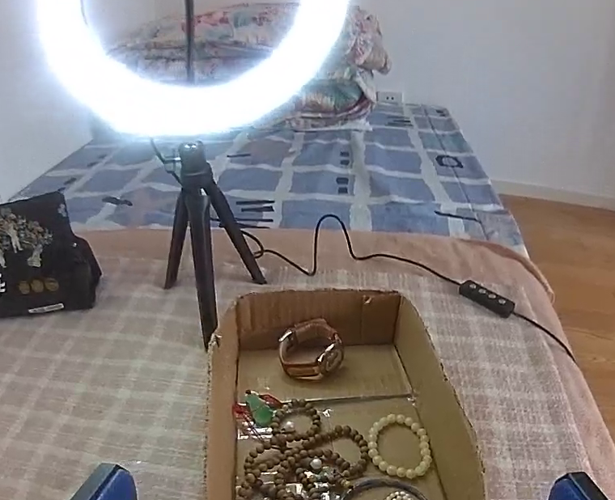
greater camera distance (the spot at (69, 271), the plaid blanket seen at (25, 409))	spot at (69, 271)
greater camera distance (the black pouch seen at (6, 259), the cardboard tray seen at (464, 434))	black pouch
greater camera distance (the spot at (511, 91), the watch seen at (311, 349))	spot at (511, 91)
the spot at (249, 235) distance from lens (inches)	27.1
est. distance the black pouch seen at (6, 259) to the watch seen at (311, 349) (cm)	37.0
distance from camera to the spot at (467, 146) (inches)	47.2
